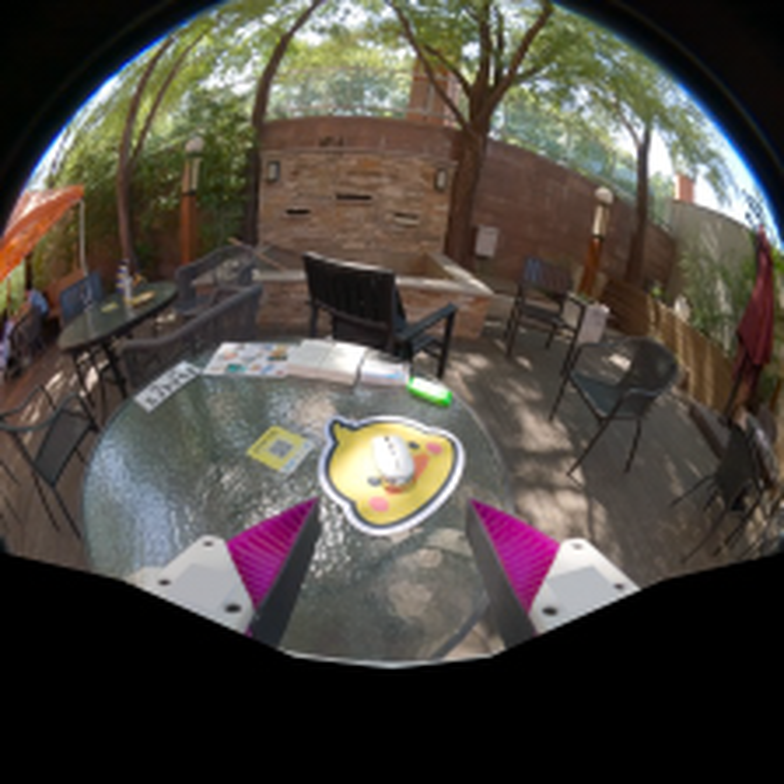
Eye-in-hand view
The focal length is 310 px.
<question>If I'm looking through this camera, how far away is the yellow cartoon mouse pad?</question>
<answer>44.5cm.</answer>
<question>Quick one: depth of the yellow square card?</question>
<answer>46.6cm.</answer>
